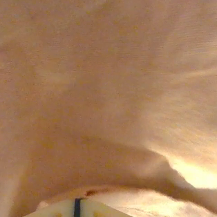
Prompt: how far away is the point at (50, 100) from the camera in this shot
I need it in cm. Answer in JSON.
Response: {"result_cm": 10}

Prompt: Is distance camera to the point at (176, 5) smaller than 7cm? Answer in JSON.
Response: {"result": false}

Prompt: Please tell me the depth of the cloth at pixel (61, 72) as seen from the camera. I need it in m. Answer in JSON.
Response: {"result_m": 0.10}

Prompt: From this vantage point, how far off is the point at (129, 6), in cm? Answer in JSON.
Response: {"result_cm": 9}

